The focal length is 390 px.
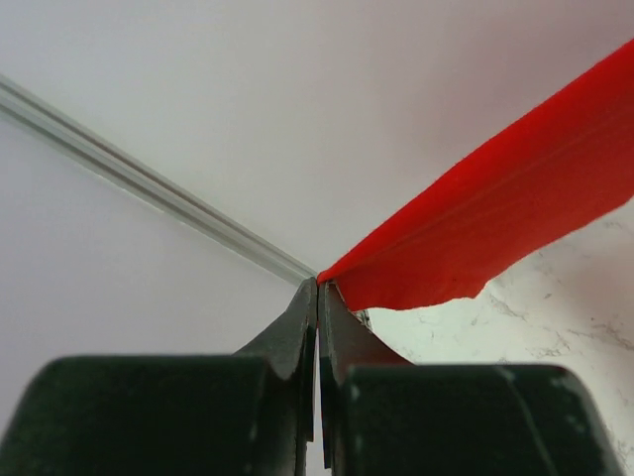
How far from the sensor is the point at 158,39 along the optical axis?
38.3 cm

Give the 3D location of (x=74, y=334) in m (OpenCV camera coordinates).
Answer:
(-0.227, 0.087, 0.352)

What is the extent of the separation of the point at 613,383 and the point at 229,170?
1.797ft

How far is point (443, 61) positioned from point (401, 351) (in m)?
0.45

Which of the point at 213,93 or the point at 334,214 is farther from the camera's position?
the point at 334,214

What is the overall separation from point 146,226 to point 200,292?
0.11 meters

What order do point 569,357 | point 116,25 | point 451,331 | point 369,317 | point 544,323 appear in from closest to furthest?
point 116,25 < point 569,357 < point 544,323 < point 451,331 < point 369,317

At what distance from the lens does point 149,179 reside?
0.50 m

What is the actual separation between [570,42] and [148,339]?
0.59 metres

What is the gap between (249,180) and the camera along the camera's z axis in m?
0.54

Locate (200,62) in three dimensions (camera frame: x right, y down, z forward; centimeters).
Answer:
(-13.1, -18.9, 41.4)

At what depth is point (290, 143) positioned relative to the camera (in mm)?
511

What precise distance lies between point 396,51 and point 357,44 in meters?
0.05

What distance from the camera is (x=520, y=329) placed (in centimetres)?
55.5

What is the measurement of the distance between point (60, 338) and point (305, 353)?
351 mm

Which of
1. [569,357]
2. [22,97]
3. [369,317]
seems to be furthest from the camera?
[369,317]

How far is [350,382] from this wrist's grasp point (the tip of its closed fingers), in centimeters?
11.1

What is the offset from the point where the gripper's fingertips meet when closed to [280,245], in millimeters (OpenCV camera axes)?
(-69, -8, 505)

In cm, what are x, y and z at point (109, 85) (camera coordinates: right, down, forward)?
(-22.6, -16.2, 40.7)

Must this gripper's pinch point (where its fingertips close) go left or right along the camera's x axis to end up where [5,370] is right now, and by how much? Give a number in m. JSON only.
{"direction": "left", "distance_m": 0.245}

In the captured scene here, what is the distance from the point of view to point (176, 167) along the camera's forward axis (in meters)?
0.51

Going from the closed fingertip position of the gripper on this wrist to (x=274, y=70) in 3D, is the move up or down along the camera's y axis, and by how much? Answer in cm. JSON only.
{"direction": "up", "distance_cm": 20.8}

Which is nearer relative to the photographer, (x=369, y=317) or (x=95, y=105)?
(x=95, y=105)

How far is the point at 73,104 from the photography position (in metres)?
0.42

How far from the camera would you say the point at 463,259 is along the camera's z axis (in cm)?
19.9

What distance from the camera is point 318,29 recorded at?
1.350ft
